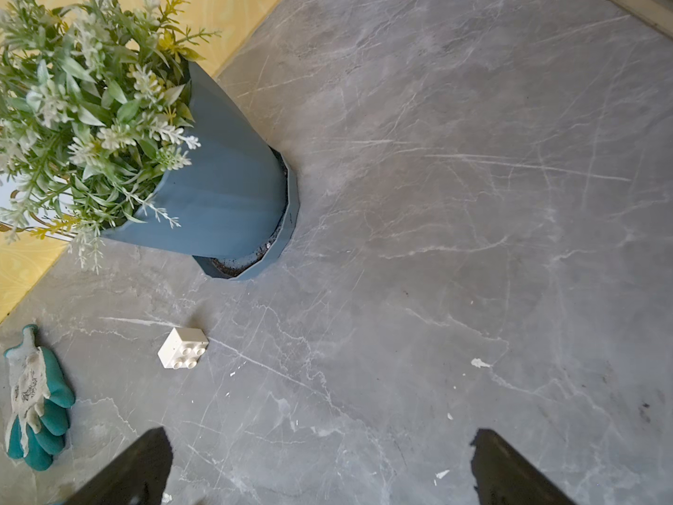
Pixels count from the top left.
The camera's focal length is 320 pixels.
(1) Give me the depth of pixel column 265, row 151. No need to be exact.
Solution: 27 centimetres
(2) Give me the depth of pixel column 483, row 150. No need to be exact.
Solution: 24 centimetres
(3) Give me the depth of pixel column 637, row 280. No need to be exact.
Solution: 18 centimetres
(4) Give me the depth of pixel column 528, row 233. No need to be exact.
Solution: 21 centimetres
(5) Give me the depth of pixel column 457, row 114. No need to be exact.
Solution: 25 centimetres
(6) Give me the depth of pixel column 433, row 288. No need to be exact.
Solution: 23 centimetres
